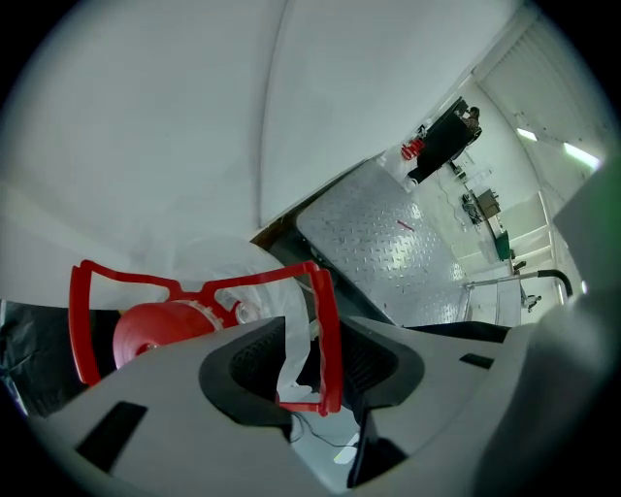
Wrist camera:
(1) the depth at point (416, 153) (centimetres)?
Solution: 101.8
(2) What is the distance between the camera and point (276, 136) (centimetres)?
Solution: 21.3
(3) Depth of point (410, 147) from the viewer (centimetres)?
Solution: 102.7
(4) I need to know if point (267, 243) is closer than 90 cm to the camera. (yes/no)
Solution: Yes
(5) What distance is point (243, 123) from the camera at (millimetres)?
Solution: 153
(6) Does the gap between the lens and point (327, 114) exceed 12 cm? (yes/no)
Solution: Yes
